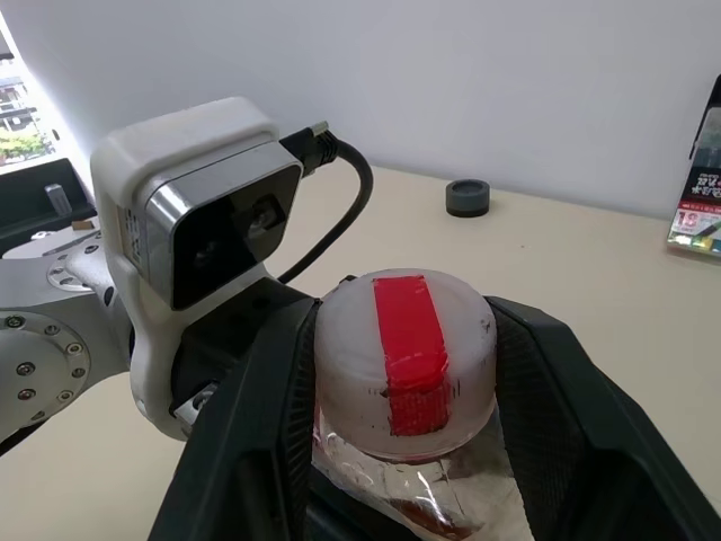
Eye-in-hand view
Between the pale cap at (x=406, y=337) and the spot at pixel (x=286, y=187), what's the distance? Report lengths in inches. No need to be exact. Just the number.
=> 2
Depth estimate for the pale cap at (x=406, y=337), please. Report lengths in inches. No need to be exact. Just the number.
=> 3
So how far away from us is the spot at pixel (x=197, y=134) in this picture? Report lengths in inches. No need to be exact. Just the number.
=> 4
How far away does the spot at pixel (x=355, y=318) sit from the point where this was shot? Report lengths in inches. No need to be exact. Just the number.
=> 4
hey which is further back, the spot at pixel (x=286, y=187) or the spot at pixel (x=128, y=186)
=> spot at pixel (x=286, y=187)
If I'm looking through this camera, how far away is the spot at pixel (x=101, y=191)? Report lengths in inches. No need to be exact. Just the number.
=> 4
